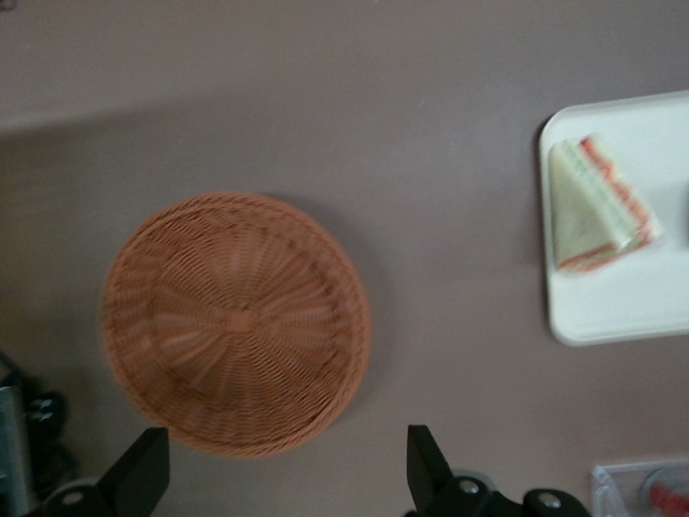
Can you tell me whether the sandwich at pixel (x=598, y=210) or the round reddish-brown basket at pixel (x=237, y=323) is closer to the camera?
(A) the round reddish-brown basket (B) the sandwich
B
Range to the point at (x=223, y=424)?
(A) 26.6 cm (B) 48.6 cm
B
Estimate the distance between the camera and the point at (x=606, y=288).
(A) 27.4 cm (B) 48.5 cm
B
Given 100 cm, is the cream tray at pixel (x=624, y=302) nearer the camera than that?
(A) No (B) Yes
B
